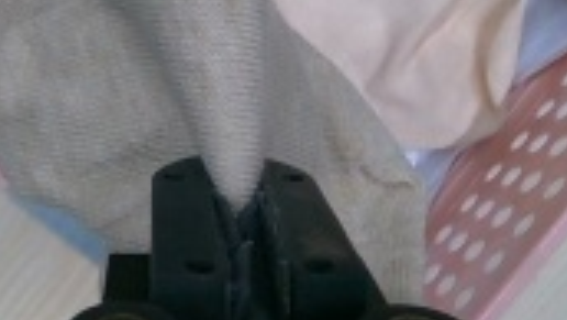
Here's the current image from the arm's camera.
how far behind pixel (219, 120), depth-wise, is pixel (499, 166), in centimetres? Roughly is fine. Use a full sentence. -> How much farther pixel (499, 166) is than pixel (219, 120) from the camera: 19 cm.
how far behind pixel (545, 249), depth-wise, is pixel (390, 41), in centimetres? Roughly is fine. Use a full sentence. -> How much farther pixel (390, 41) is than pixel (545, 249) from the camera: 5 cm.
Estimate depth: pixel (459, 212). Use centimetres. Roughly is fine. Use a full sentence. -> Measured from the camera, pixel (459, 212) is 29 cm away.
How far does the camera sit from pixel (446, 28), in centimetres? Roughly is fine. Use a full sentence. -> The estimated depth of pixel (446, 28) from the camera is 28 cm.
